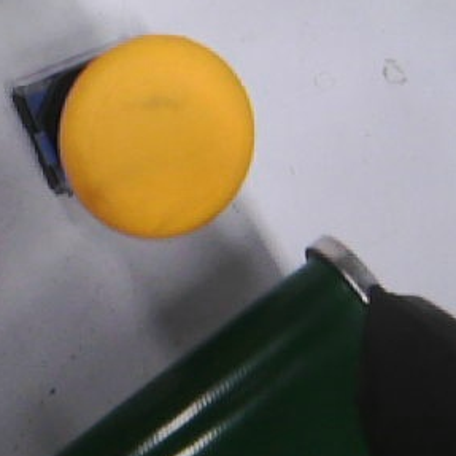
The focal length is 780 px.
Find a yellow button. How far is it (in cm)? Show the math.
Position in the image: (159, 129)
Edge pixels: (113, 49), (201, 225)
Size in the image = √((201 - 113)² + (225 - 49)²) = 197 px
Real size ≈ 3.8 cm
Depth = focal length · real size / size in the image = 780 · 3.8 / 197 = 15.0 cm
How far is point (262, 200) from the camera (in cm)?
23.4
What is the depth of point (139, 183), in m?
0.15
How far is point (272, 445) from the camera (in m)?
0.16
